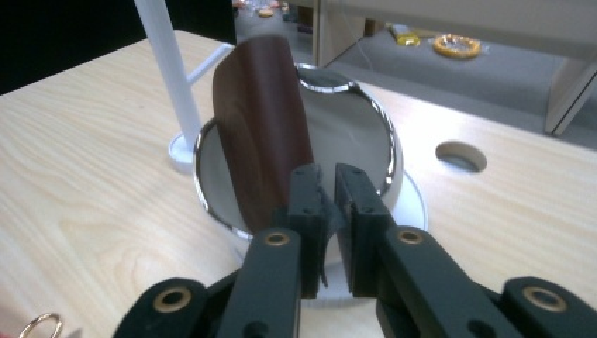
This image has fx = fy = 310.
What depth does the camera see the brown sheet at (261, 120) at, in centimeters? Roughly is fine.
13cm.
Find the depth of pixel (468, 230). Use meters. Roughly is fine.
0.25m.
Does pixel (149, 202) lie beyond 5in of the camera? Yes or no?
Yes.
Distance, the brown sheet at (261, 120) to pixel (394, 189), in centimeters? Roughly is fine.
9cm.
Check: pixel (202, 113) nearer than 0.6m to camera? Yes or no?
Yes.
